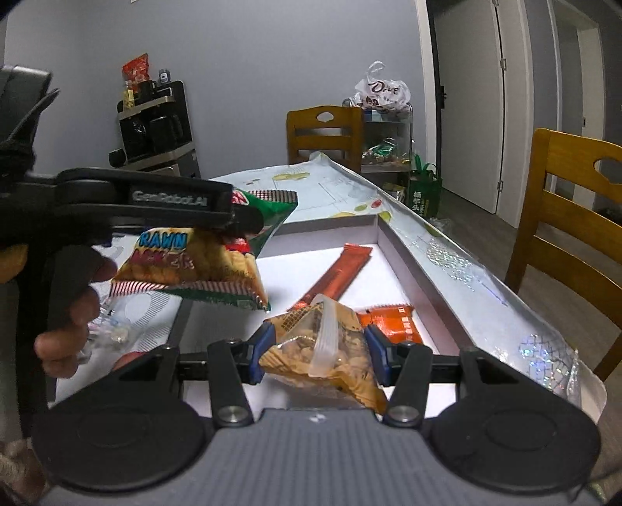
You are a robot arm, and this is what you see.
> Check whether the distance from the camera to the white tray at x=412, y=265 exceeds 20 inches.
nope
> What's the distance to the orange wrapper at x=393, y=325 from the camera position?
about 7.4 inches
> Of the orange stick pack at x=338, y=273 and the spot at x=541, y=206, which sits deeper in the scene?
the spot at x=541, y=206
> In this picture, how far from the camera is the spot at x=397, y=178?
about 60.4 inches
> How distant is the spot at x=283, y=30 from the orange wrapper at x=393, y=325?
about 61.1 inches
